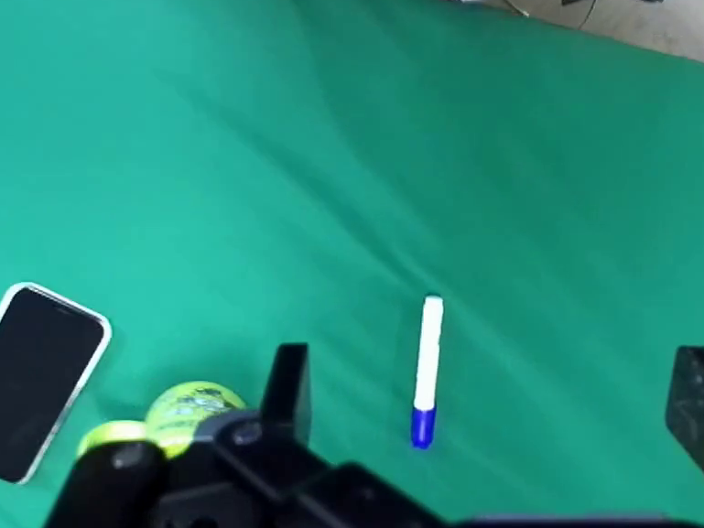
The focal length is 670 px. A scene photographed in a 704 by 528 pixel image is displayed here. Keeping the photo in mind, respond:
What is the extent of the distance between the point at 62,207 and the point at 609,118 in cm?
41.9

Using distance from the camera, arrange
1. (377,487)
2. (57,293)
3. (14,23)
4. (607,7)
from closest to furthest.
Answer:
(377,487) < (14,23) < (57,293) < (607,7)

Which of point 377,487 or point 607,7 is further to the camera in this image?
point 607,7

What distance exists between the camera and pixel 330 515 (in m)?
0.09

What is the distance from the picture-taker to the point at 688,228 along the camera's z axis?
1.860ft

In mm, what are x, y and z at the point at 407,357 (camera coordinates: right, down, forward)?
(46, 77, 549)

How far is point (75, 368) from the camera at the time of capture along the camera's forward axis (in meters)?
0.50

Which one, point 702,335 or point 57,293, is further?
point 702,335

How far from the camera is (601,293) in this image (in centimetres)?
56.6

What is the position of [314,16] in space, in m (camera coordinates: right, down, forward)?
(-0.026, -0.174, 0.480)

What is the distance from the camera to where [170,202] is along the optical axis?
0.49 meters

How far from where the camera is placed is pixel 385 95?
1.640ft

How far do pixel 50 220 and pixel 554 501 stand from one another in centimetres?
48.8

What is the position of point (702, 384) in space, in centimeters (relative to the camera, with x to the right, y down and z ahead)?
(7.6, 2.6, 14.2)

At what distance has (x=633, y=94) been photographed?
53.4cm

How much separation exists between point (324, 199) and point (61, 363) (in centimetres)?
23.0

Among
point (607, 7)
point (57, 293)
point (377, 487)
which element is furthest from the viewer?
point (607, 7)

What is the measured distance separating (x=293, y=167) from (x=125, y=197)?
121 millimetres

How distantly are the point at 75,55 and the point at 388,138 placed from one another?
0.22m

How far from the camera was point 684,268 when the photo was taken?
575mm

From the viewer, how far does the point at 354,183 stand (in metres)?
0.51

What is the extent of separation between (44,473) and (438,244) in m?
0.35

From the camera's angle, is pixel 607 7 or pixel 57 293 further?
pixel 607 7
